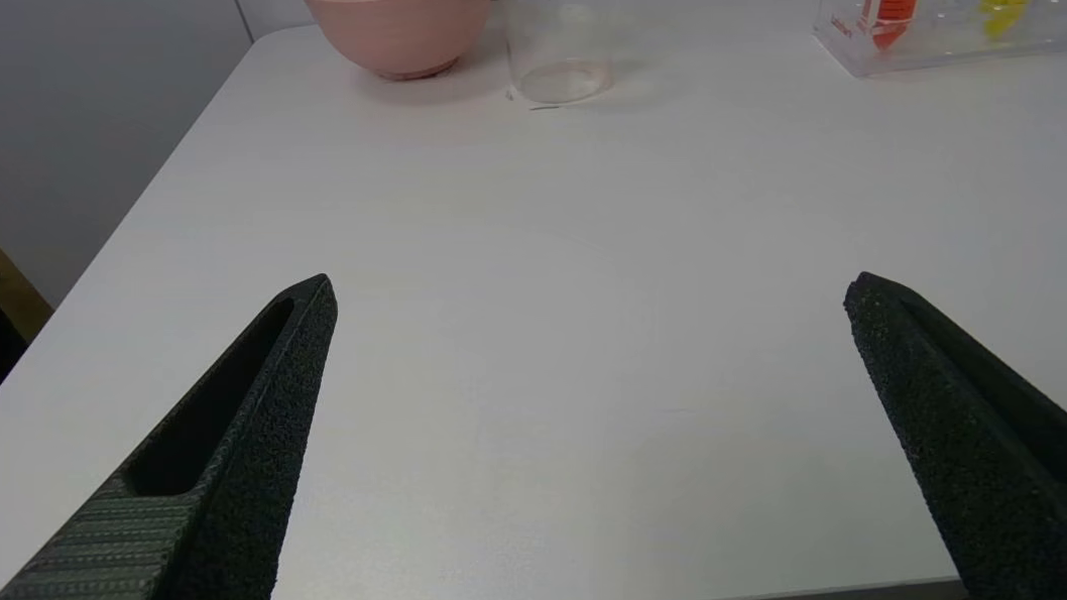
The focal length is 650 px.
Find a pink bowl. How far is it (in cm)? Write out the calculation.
Pixel: (400, 7)
Opposite edges: (315, 17), (486, 17)
Span in the image = 486 - 315 = 171 px
True span ~ 12.4 cm
Depth = focal length * true span / span in the image = 650 * 12.4 / 171 = 47.1 cm
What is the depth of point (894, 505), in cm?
22.3
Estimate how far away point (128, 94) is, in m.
0.695
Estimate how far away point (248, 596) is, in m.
0.082
